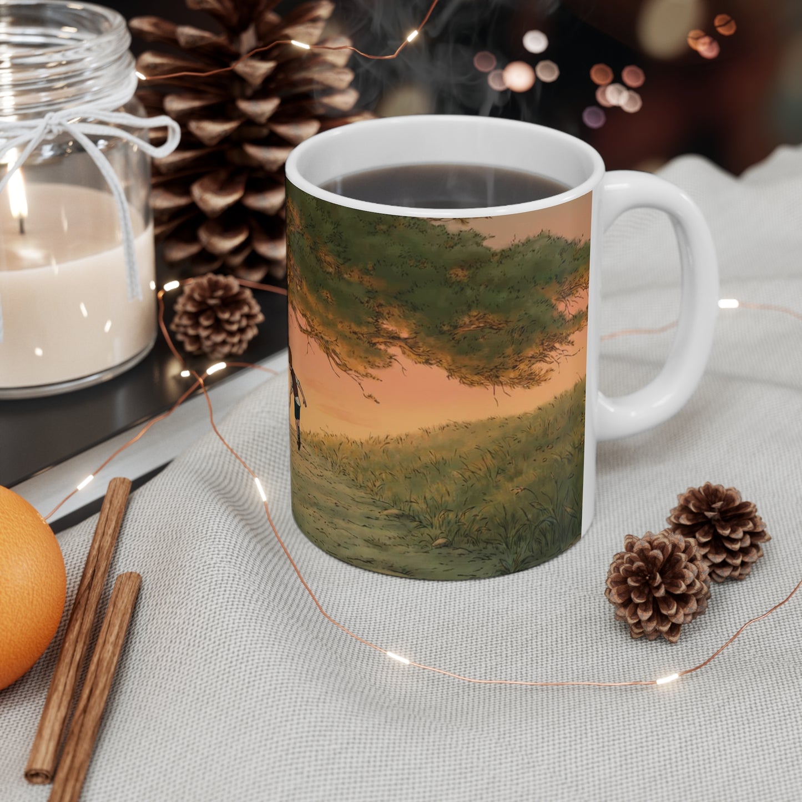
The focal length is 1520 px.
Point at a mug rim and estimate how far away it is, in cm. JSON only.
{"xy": [441, 212], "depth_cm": 36.7}
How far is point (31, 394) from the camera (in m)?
0.49
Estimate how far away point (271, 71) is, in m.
0.55
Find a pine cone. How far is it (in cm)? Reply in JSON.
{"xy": [657, 585], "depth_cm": 39.2}
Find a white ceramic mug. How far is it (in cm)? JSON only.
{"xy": [463, 346], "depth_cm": 38.0}
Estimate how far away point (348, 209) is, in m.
0.37
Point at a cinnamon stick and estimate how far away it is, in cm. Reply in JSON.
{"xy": [77, 636], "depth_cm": 38.5}
